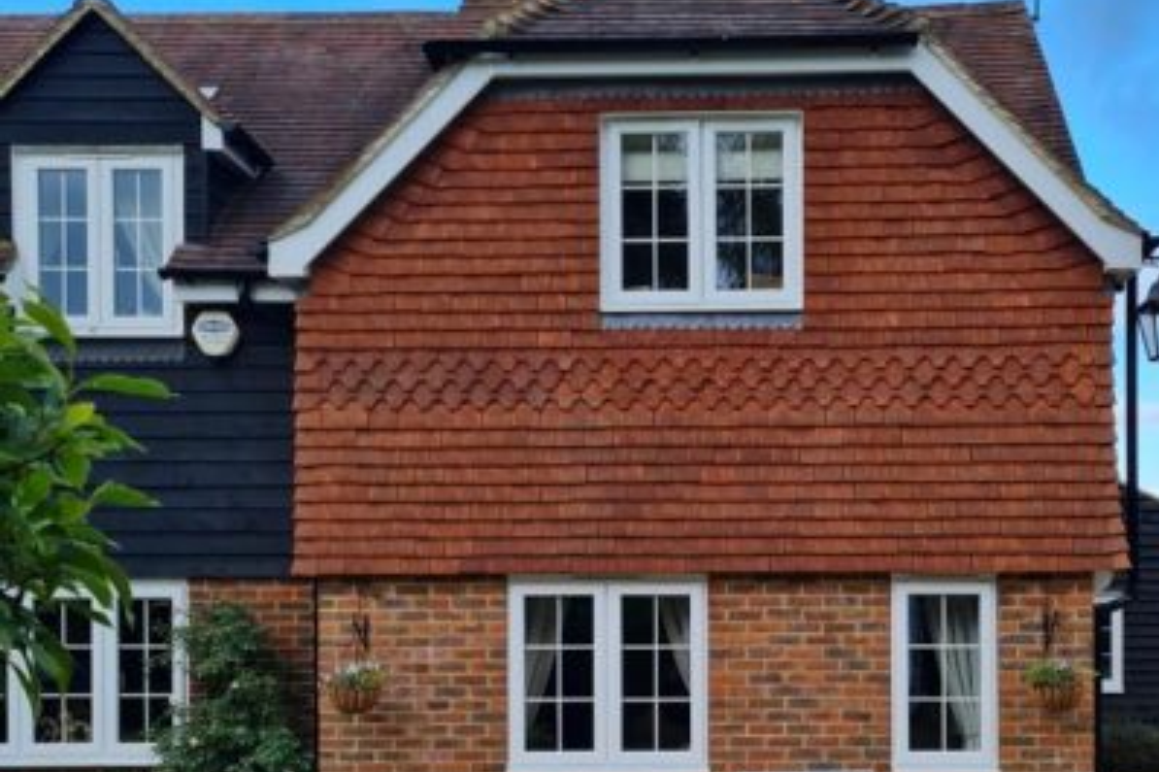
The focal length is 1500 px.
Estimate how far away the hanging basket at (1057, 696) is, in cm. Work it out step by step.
Edge pixels: (1036, 695), (1080, 693)
Actual span ≈ 29.6 cm
Apparent span = √((1080 - 1036)² + (695 - 693)²) = 44 px
Distance from the camera = focal length · actual span / apparent span = 1500 · 29.6 / 44 = 1009.1 cm
